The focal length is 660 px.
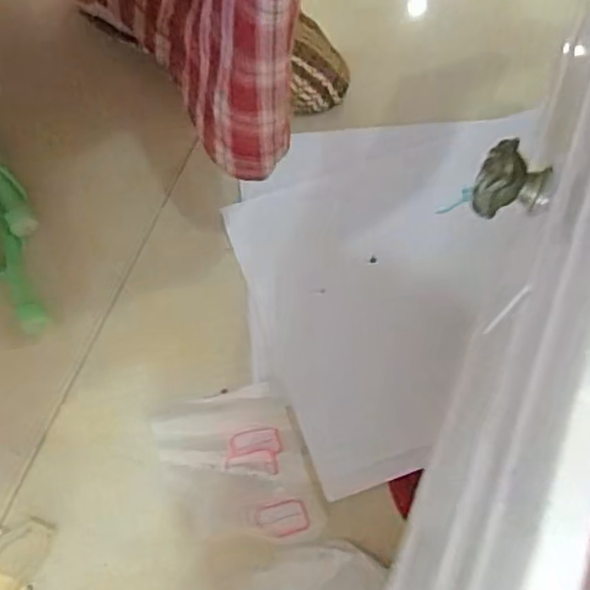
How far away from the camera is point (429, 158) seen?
1.676ft

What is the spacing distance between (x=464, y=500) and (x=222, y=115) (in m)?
0.23

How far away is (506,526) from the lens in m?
0.16

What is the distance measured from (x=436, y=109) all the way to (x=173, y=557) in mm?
379

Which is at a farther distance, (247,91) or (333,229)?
(333,229)

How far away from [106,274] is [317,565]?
24.7 centimetres

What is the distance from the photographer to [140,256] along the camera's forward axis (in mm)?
479

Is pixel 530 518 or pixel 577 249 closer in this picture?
pixel 530 518

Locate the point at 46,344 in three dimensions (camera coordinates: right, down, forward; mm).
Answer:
(-176, 35, 455)

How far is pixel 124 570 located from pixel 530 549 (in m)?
0.32

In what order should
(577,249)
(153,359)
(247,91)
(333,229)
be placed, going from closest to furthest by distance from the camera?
(577,249) < (247,91) < (153,359) < (333,229)

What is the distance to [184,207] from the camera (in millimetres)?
493

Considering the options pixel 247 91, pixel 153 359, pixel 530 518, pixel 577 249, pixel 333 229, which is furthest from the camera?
pixel 333 229

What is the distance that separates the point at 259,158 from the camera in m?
0.37

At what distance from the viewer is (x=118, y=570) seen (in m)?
0.41

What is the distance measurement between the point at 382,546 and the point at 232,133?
0.26 meters

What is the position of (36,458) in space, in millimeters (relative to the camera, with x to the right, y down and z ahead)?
(-172, 109, 428)

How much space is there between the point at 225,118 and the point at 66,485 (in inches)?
10.11

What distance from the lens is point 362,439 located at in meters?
0.43

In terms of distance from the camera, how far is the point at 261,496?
0.42m

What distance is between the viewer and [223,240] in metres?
0.49

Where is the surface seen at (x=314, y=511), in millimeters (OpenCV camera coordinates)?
(12, 137, 415)

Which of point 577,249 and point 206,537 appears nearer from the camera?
point 577,249
